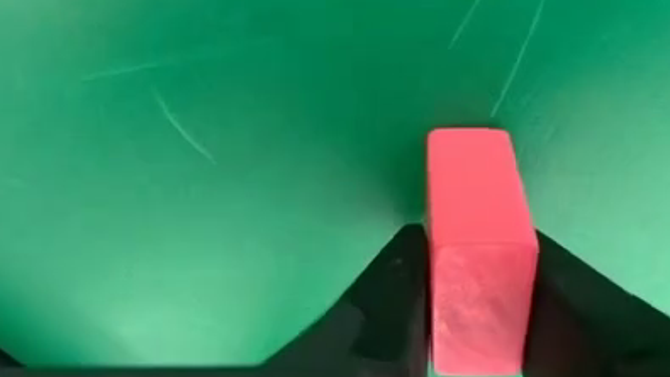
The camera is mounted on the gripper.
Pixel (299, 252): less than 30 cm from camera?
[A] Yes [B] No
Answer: [A]
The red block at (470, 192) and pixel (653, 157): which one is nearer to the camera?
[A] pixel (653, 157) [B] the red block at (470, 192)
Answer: [B]
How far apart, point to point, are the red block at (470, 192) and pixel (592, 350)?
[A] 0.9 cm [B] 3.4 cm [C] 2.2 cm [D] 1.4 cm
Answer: [B]
